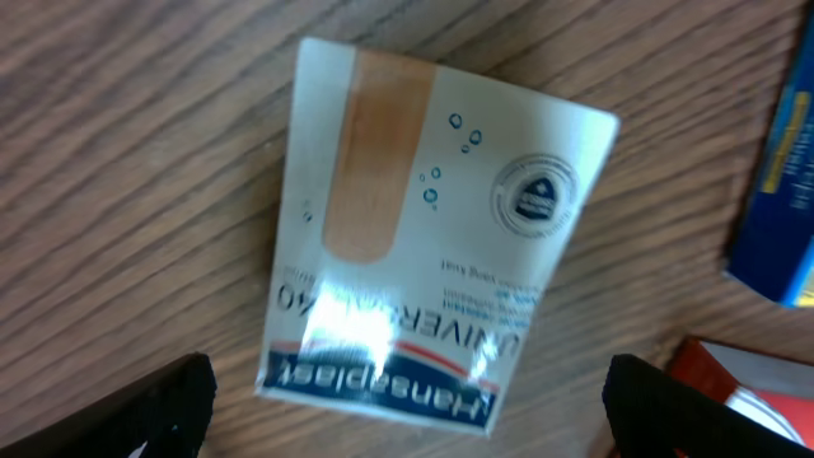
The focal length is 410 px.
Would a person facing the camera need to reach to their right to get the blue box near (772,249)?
no

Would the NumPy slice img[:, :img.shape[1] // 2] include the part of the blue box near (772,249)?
no

